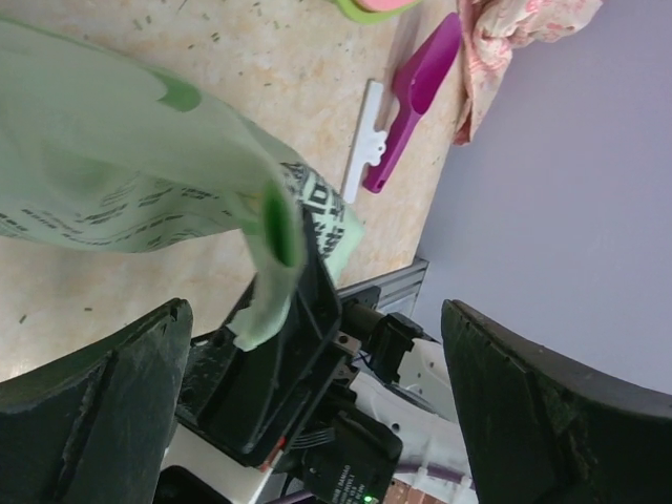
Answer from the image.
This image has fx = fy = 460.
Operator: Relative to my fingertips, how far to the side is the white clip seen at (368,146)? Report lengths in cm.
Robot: 6.4 cm to the right
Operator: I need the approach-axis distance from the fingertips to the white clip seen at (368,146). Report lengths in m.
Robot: 0.378 m
